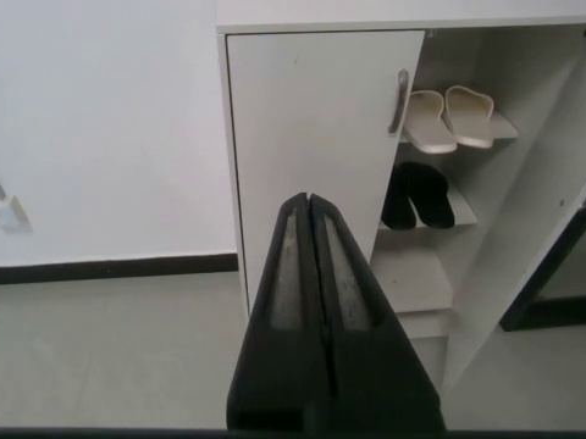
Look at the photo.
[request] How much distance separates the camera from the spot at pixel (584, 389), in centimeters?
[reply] 95.9 centimeters.
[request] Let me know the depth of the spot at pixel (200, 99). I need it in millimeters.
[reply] 776 millimeters.
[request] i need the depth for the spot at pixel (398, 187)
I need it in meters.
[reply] 0.867 meters.
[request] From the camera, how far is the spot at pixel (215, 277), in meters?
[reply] 1.092 meters.
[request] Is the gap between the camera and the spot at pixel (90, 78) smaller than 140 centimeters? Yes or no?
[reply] Yes.
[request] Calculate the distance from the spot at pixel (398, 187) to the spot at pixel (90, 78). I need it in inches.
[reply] 25.3 inches.
